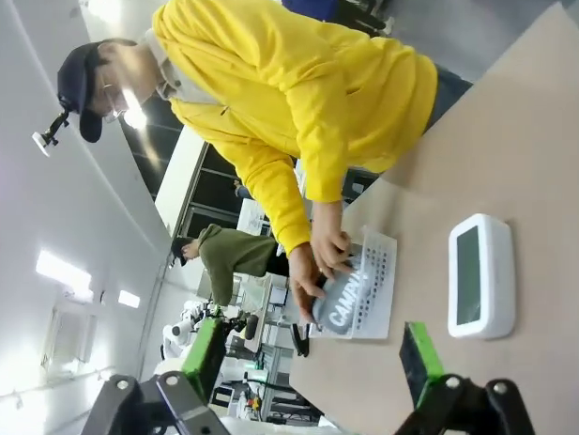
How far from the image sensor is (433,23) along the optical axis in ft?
8.124

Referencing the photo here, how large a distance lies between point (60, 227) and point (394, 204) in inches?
98.21

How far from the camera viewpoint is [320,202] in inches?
24.51

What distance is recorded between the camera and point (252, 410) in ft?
7.474

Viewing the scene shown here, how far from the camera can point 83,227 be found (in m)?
2.579

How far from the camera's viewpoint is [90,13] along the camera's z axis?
7.685 ft

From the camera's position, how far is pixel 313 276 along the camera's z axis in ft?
2.369

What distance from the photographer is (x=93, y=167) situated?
2534mm

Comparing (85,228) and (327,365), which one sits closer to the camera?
(327,365)

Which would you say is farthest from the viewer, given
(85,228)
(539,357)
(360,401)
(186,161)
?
(186,161)

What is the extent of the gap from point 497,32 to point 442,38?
78.8 centimetres

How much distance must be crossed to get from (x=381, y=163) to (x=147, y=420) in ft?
2.675

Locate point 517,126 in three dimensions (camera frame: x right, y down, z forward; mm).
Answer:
(295, -119, 360)

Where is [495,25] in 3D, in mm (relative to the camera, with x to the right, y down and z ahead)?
(1261, -1180, 1570)

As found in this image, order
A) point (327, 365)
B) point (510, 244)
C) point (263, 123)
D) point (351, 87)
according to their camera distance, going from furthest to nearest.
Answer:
point (327, 365)
point (263, 123)
point (351, 87)
point (510, 244)

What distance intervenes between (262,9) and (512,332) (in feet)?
2.097

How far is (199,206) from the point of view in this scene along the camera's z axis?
5.418m

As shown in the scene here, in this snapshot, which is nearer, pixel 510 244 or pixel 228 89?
pixel 510 244

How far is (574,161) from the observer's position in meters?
0.256

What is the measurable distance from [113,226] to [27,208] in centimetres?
143.1

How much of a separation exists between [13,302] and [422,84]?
2533mm

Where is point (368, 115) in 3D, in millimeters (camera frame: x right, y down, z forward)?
(171, -223, 702)

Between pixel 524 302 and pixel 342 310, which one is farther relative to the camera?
pixel 342 310
